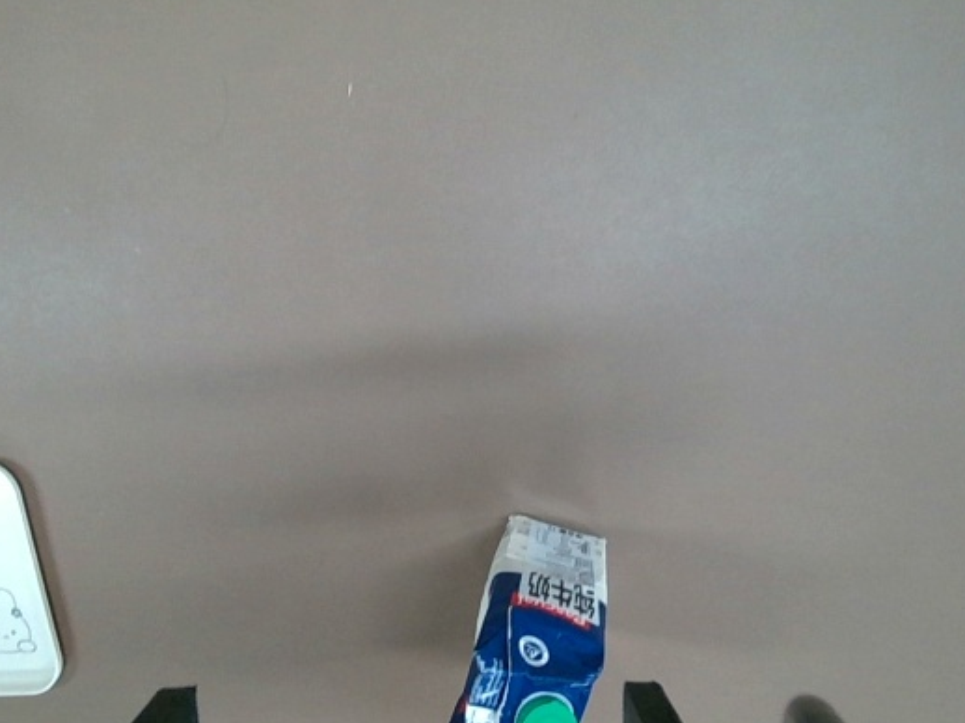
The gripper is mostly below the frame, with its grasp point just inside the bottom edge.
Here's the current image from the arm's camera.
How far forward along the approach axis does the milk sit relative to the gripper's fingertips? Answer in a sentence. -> I'd say 7.9 in.
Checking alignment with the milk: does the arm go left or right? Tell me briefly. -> Hmm, right.
